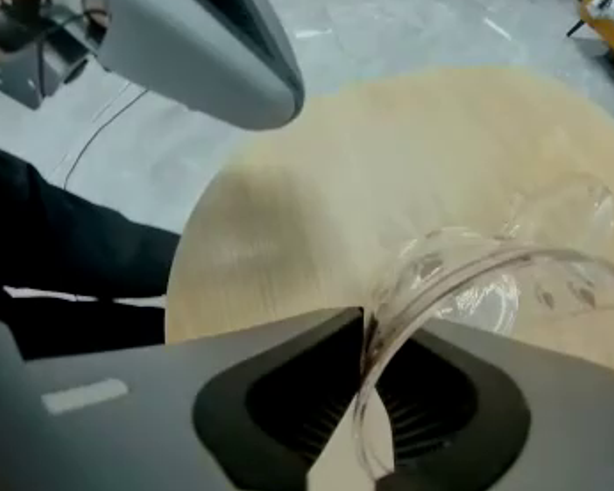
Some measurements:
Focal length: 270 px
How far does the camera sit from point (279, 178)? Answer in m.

0.21 m.

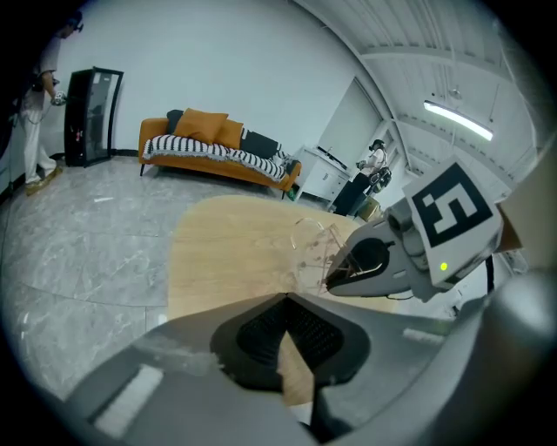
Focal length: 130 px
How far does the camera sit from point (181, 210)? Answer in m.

0.82 m.

